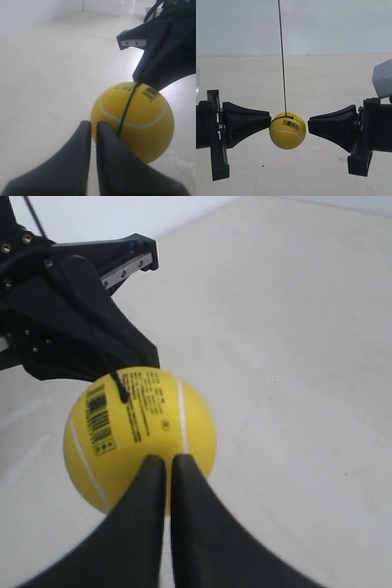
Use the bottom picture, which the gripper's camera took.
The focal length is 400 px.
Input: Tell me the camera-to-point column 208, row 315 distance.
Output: 0.581 meters.
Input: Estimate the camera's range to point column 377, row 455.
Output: 0.341 meters.
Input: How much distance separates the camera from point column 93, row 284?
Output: 0.186 meters.
